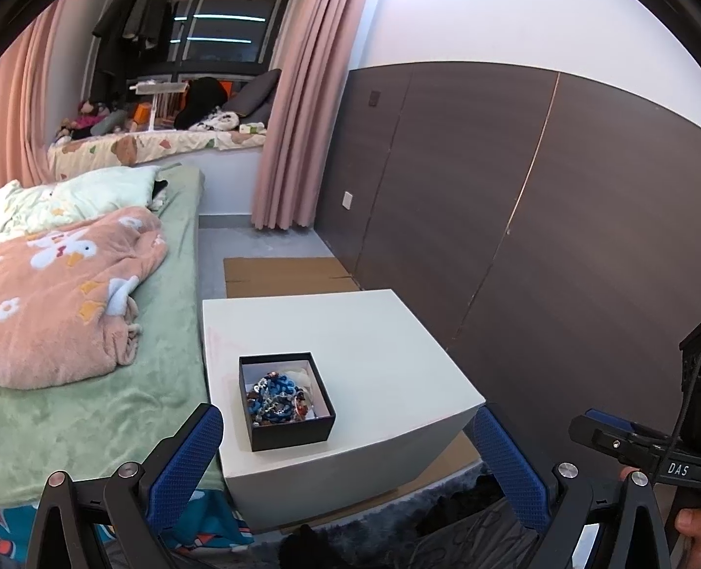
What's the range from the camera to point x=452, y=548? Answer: 0.356 m.
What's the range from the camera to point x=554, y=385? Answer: 0.637 m.
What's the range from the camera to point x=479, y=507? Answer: 0.520 m.
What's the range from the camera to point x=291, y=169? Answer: 1.702 m.
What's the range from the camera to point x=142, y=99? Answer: 1.294 m.
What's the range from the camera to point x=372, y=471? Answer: 0.436 m.
